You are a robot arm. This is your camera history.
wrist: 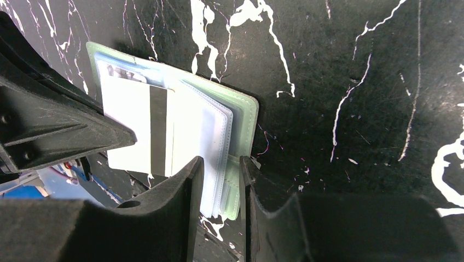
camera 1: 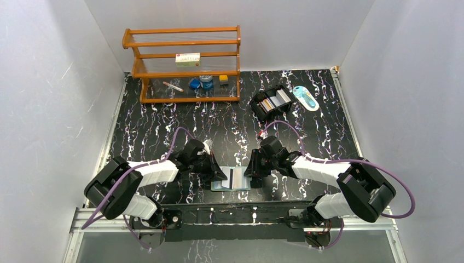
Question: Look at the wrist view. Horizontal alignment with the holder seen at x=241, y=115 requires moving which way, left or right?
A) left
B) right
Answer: B

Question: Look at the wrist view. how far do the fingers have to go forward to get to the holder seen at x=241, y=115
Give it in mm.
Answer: 16 millimetres

